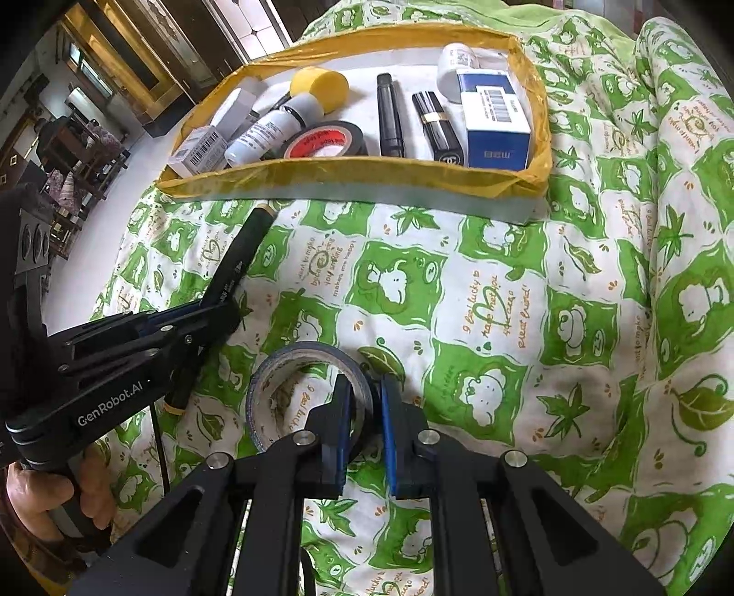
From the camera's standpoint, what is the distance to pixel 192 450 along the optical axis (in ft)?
0.443

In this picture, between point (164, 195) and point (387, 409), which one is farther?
point (164, 195)

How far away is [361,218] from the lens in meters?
0.154

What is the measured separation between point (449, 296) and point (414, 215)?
0.049m

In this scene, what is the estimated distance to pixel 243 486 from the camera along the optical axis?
2.43 inches

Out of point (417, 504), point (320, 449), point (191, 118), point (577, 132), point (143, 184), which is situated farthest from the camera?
point (143, 184)

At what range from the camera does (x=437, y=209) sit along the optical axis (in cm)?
14.0

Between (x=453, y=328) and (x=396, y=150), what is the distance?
11.0 cm

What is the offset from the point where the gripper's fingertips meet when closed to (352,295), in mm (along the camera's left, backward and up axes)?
(8, -11, 43)

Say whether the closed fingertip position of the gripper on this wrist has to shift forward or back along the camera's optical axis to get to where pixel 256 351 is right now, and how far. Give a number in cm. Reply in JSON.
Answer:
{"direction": "forward", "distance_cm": 2.1}

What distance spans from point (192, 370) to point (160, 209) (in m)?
0.169

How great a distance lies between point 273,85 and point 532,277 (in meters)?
0.339

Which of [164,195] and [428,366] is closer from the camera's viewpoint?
[428,366]

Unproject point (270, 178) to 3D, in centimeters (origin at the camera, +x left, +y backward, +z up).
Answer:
(5.6, -14.8, 7.7)

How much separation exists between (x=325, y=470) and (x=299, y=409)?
0.063 m

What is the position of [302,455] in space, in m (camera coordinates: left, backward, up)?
(0.018, -0.071, -0.042)

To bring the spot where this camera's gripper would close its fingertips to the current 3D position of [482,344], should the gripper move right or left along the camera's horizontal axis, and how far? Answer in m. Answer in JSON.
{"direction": "right", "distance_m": 0.050}

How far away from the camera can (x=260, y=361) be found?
14.7 centimetres

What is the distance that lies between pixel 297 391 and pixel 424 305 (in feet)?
0.240

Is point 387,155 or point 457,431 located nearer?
point 457,431

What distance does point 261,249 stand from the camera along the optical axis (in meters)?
0.168

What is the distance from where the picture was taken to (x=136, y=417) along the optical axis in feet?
0.499

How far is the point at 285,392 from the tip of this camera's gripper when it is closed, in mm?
42

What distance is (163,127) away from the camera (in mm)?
1661

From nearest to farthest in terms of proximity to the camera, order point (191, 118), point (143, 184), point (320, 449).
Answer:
point (320, 449) < point (191, 118) < point (143, 184)

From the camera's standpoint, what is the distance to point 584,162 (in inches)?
4.91

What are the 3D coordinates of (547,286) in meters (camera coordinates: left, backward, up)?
(-0.085, -0.113, 0.010)
